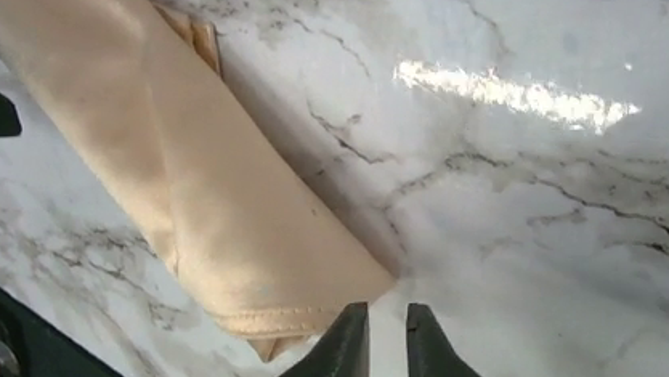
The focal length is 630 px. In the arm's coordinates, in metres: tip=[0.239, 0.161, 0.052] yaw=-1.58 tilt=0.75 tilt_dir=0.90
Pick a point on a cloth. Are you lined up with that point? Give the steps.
Cloth: at (225, 212)
Spot straight below the gripper: (474, 256)
Gap right in the image ≈ -0.061 m
Gap up in the image ≈ 0.011 m
Image right, in the arm's axes = (cos(yaw), sin(yaw)) = (cos(-1.58), sin(-1.58)) = (-0.009, -1.000)
Image up, in the arm's axes = (-sin(yaw), cos(yaw)) = (1.000, -0.009)
Move = gap right × image right + gap up × image up = -0.061 × (-0.009, -1.000) + 0.011 × (1.000, -0.009) = (0.012, 0.061) m
Target = tip + move = (0.239, 0.161) + (0.012, 0.061) = (0.251, 0.222) m
Distance to move = √(0.012² + 0.061²) = 0.062 m
Lined up (within 0.02 m)? 0.062 ≥ 0.02, so no
